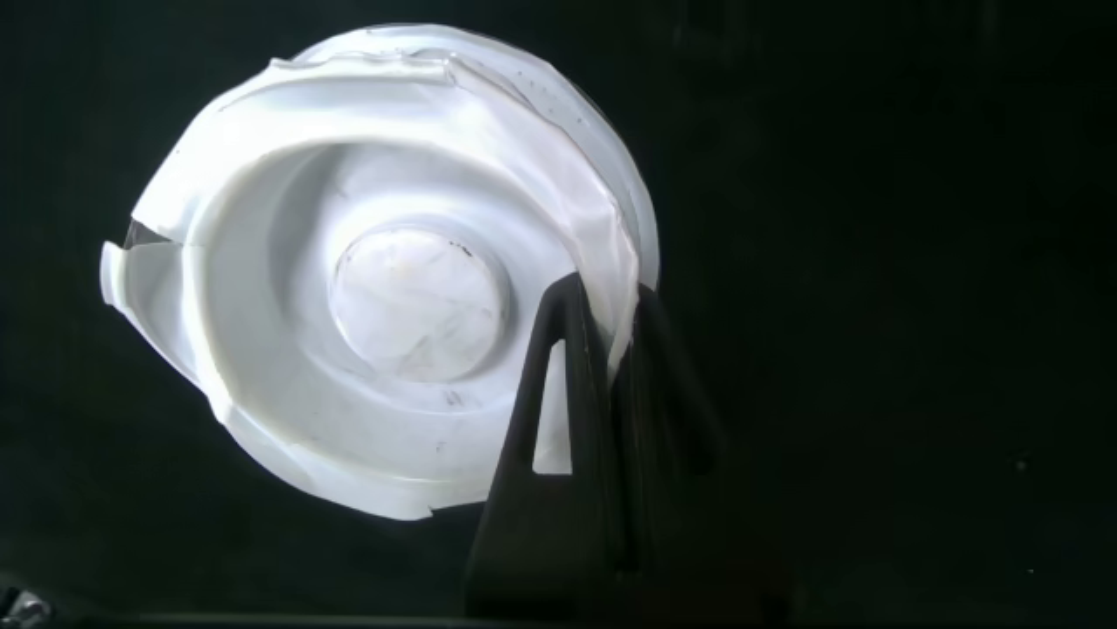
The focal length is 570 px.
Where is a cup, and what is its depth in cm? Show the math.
Position in the image: (386, 299)
Edges: (222, 424), (570, 80)
Size in pixels = √((570 − 222)² + (424 − 80)²) = 489 px
True size ≈ 10.5 cm
Depth = focal length × true size ÷ size in pixels = 570 × 10.5 ÷ 489 = 12.2 cm
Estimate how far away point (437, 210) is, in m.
0.12
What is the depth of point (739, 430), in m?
0.18
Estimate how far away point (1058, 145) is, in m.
0.14
